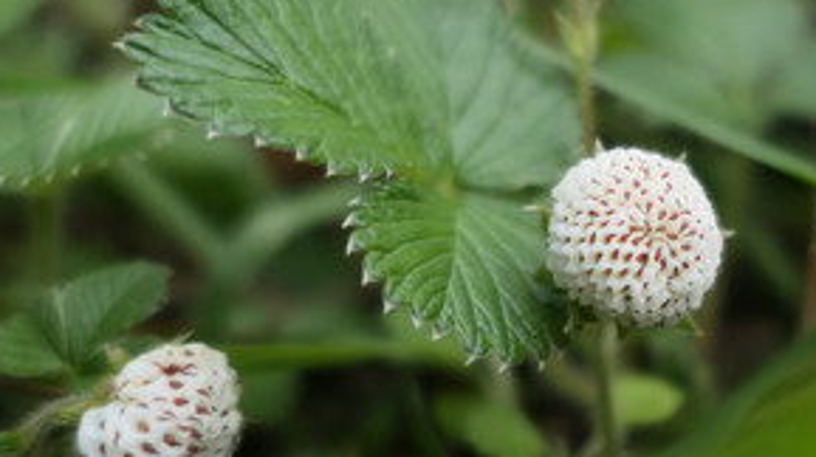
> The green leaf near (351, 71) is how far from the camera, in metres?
0.11 metres.
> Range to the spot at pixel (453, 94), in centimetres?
12 centimetres.
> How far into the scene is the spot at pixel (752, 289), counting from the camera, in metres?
0.15 metres.
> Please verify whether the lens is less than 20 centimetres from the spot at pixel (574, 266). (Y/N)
Y.
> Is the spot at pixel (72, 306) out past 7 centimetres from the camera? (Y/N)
Y.
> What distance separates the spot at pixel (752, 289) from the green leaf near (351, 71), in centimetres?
5 centimetres.
